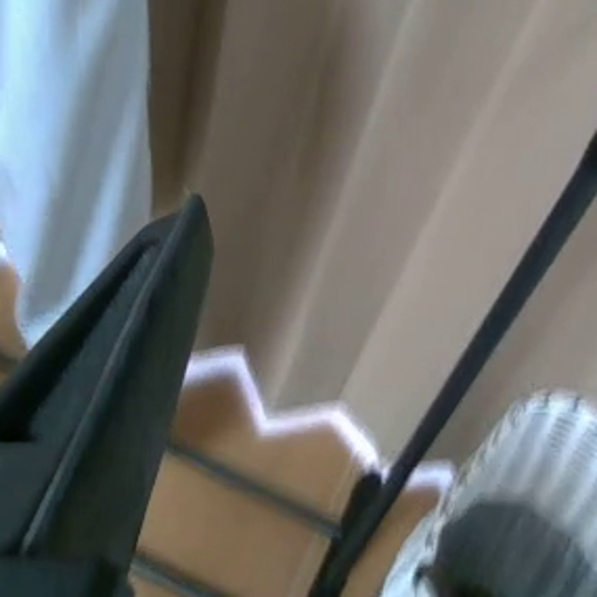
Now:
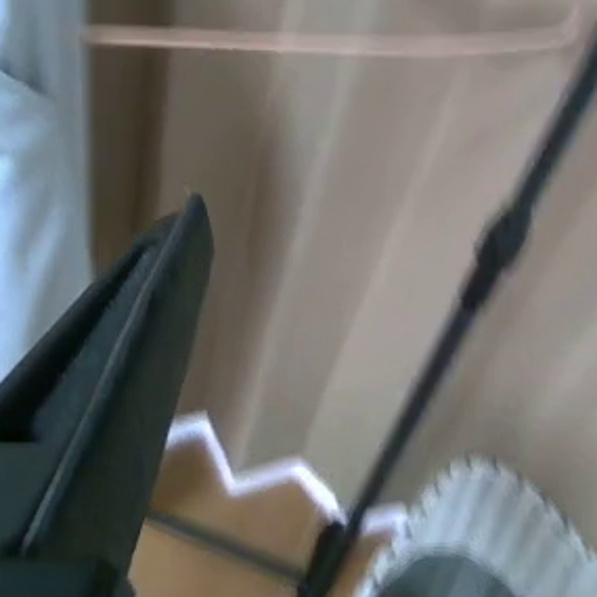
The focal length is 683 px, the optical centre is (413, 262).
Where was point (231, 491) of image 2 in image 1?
[263, 431]
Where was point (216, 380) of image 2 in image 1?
[256, 307]
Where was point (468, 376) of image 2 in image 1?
[541, 311]
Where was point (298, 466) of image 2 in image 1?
[337, 410]
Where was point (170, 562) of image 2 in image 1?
[196, 503]
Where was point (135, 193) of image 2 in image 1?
[186, 76]
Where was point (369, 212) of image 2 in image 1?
[450, 106]
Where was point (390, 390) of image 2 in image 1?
[450, 327]
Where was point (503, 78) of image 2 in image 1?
out of view
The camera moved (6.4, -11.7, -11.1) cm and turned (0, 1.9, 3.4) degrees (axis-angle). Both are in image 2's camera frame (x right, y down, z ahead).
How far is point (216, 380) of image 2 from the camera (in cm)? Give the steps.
In image 1: (256, 307)
Lens distortion: small
Without the rotation = (256, 307) rotated by (0, -1.9, -3.4) degrees = (235, 317)
Shift in y = 317 - 380 = -63 px
Pixels from centre = 317 - 262 = 55 px
Depth = (focal length * move down - pixels from centre * move ahead) / shift = (683 * (-11.7) - 55 * (-11.1)) / (-63) = (-7991.1 - (-610.5)) / (-63) = -7380.6 / (-63) = 117.2 cm
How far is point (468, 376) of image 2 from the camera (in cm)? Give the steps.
In image 1: (541, 311)
Lens distortion: small
Without the rotation = (541, 311) rotated by (0, -1.9, -3.4) degrees = (520, 304)
Shift in y = 304 - 376 = -72 px
Pixels from centre = 304 - 262 = 42 px
Depth = (focal length * move down - pixels from centre * move ahead) / shift = (683 * (-11.7) - 42 * (-11.1)) / (-72) = (-7991.1 - (-466.2)) / (-72) = -7524.9 / (-72) = 104.5 cm
